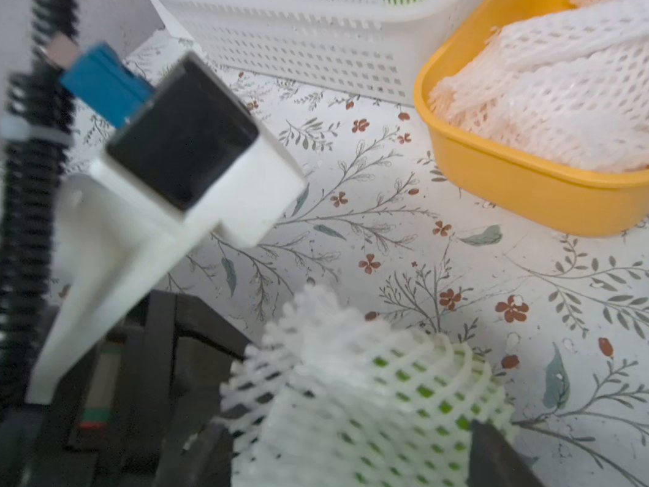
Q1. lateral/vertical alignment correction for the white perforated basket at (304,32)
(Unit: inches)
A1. 1.6 left, then 2.5 up

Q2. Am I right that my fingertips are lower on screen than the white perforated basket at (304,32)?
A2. yes

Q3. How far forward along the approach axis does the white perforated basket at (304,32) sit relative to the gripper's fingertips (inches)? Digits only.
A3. 11.7

